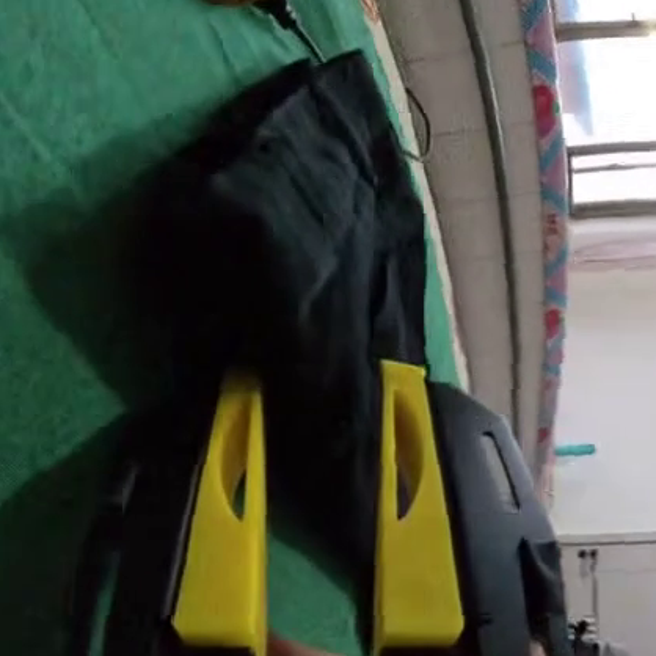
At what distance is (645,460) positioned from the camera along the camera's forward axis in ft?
8.078

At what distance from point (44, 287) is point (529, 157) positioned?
1.320 meters

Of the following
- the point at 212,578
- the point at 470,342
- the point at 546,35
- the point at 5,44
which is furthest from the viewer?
the point at 470,342

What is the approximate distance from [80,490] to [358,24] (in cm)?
49.4

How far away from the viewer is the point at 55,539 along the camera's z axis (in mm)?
102

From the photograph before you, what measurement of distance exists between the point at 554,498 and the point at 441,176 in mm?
2326

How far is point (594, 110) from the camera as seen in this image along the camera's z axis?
282.8cm

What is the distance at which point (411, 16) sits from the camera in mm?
982

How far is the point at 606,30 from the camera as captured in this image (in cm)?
237.3

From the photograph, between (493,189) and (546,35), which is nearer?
(546,35)

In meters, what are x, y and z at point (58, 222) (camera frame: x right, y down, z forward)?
(-0.081, -0.034, 0.119)

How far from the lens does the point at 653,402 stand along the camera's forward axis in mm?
2693

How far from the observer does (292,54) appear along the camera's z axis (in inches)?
11.90

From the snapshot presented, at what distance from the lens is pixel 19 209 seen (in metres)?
0.106

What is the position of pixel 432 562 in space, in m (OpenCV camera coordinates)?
(0.018, 0.040, 0.068)

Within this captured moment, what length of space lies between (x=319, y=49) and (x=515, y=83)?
0.968 metres

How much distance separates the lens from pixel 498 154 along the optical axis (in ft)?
3.869

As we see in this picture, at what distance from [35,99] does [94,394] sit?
0.094 meters

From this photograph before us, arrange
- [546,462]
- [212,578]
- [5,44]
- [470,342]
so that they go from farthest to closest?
[546,462], [470,342], [5,44], [212,578]

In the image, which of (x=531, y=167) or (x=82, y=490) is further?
(x=531, y=167)

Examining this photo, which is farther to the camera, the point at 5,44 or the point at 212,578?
the point at 5,44

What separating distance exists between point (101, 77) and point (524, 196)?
52.38 inches

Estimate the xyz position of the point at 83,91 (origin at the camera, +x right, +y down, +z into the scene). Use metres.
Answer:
(-0.083, -0.083, 0.128)
